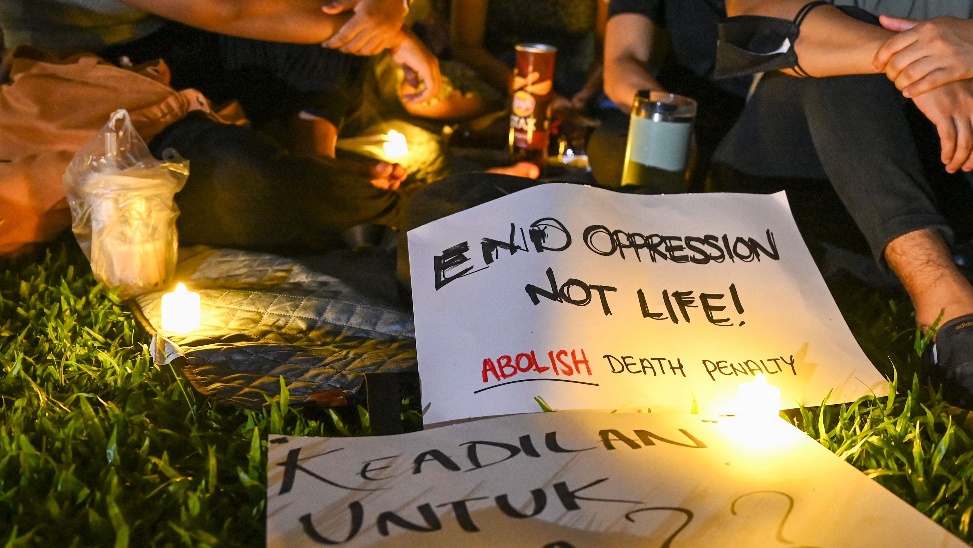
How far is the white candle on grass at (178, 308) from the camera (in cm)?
244.1
